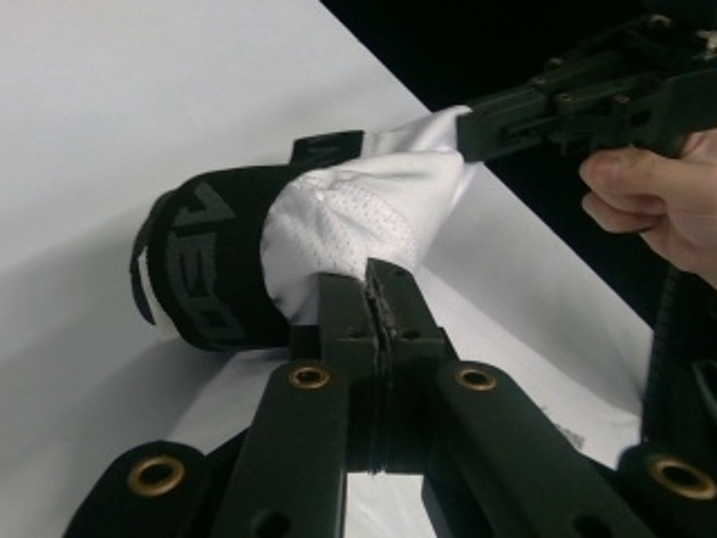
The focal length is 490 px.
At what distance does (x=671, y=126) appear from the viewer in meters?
0.23

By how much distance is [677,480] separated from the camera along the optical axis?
5.7cm

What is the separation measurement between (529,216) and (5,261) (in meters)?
0.39

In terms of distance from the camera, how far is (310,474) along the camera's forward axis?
0.05 metres

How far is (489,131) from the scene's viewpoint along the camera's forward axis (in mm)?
225

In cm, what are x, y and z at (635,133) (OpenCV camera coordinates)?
(12.2, -6.0, 22.6)

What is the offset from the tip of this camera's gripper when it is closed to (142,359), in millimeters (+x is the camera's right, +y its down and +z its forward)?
(-84, 29, 68)

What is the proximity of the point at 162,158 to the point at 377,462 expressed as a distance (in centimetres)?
20.8

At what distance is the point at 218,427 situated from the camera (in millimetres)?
184

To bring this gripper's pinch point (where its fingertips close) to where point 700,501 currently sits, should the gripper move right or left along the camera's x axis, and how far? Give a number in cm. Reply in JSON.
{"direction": "right", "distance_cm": 3.5}

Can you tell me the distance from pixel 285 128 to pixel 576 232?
0.29 meters

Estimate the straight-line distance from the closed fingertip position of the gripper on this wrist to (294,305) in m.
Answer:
0.02

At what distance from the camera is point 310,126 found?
32.6 centimetres

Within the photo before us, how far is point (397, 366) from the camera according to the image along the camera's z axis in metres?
0.08

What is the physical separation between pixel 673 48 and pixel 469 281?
6.47 inches

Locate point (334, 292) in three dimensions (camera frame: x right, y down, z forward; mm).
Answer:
(-5, 5, 96)

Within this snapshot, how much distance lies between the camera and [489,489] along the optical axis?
0.05m

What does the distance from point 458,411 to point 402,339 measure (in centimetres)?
1.9

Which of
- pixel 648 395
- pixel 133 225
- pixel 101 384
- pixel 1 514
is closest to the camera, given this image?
pixel 1 514

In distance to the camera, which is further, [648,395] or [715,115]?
[648,395]

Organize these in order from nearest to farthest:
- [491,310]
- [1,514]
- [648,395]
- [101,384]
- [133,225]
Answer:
[1,514], [101,384], [133,225], [491,310], [648,395]

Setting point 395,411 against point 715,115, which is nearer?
point 395,411

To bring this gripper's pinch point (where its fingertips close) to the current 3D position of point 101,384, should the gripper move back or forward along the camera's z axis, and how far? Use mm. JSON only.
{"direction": "forward", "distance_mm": 54}

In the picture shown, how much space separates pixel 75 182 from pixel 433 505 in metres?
0.20

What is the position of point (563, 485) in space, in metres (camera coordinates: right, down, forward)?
(0.021, 0.023, 0.052)

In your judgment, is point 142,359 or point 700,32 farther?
point 700,32

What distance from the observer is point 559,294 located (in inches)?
15.43
